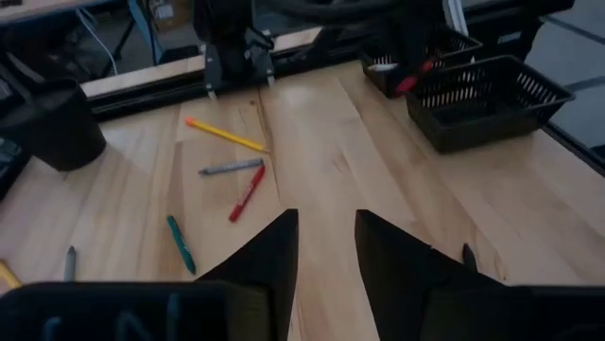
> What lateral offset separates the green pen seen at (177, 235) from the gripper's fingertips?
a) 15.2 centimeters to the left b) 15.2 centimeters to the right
a
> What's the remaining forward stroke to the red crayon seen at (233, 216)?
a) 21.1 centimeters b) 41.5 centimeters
a
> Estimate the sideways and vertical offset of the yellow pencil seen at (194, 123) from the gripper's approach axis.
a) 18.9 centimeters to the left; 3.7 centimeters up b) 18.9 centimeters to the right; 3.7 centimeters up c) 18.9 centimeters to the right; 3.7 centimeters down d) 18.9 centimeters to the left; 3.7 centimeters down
d
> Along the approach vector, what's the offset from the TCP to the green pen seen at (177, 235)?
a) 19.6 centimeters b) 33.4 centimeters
a
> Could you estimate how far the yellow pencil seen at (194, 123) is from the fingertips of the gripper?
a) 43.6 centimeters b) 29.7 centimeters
a
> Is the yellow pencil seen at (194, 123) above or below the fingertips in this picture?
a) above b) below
a
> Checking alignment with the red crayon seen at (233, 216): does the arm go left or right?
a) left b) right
a
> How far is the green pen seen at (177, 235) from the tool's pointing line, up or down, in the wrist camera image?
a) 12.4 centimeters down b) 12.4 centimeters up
a
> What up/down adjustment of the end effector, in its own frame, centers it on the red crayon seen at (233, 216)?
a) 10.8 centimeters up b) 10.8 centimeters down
b
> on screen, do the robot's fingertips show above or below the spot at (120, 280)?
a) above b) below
a
